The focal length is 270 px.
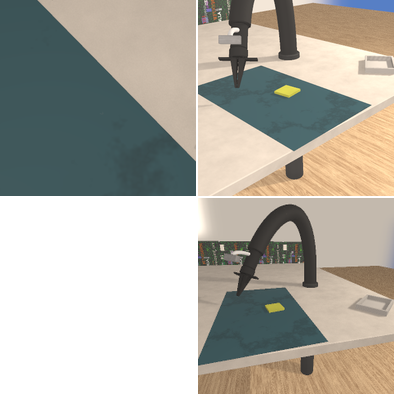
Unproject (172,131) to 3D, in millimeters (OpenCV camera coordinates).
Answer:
(47, 22, 173)

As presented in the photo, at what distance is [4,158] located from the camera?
0.164m

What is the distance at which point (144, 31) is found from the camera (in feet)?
0.645

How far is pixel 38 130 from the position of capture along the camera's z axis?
17.0cm

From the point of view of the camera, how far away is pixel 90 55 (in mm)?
188

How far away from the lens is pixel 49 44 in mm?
190

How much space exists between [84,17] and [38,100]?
69 millimetres

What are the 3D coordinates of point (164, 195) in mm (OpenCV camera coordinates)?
(39, 58, 160)

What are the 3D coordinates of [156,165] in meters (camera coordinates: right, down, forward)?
(0.036, 0.041, 0.166)

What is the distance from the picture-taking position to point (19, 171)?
16.2cm

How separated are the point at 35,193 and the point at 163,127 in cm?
8.8

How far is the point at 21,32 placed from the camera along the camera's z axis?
0.631 ft

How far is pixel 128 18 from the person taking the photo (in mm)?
200

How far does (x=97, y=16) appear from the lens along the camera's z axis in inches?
7.84
